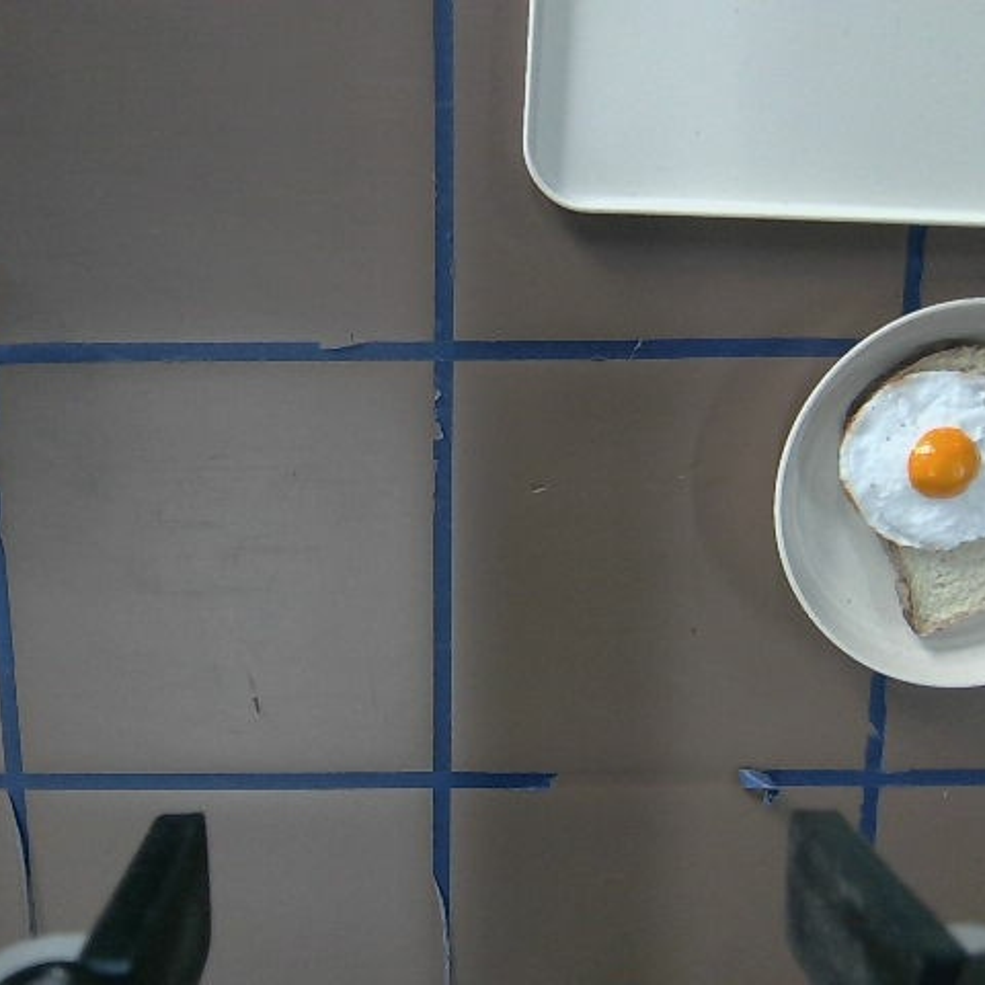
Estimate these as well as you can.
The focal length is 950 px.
The egg-topped slice @ (x=932, y=446) sits 400 millimetres from the gripper's fingertips.
From the fingertips, the distance to the bread comes to 426 millimetres.
To reach the plate @ (x=832, y=555), the hand has to go right.
The fingertips would draw even with the plate @ (x=832, y=555) after a forward move of 342 millimetres.
